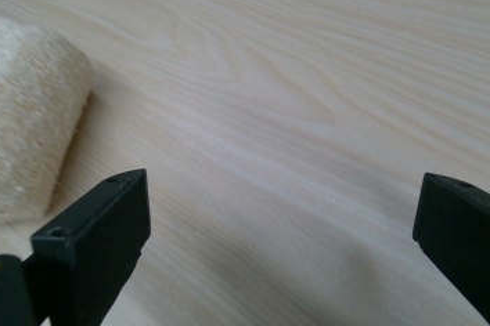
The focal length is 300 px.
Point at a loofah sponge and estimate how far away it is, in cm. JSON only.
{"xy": [24, 71], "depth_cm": 12.0}
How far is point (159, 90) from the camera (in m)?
0.17
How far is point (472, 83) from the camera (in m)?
0.16
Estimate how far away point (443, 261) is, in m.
0.08
